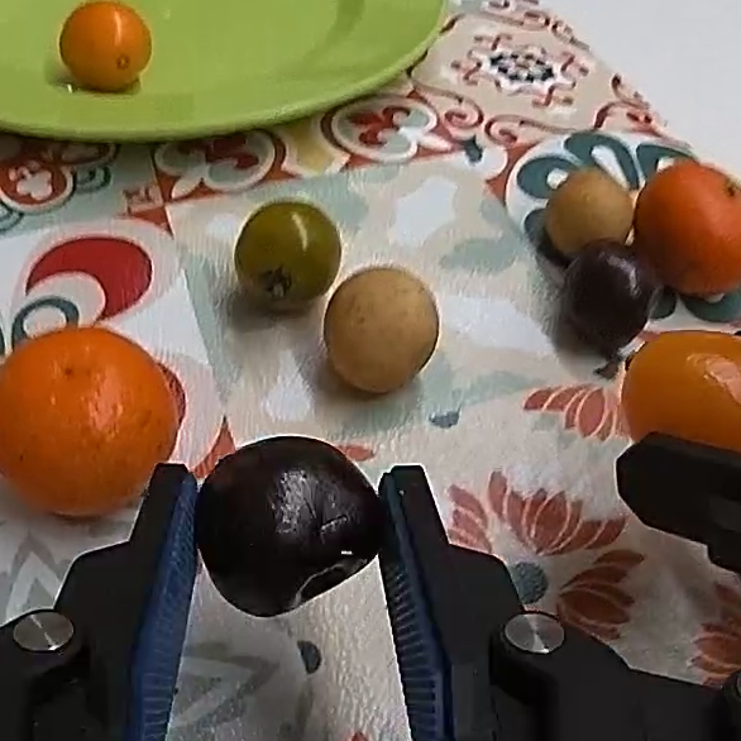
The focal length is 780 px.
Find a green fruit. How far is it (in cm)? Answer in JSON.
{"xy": [285, 256], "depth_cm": 18.6}
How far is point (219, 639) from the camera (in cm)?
14.4
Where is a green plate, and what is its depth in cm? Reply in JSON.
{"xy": [292, 4], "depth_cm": 30.6}
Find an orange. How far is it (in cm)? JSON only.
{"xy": [81, 410], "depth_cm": 14.3}
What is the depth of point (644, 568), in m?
0.153
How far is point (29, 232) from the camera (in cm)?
22.1
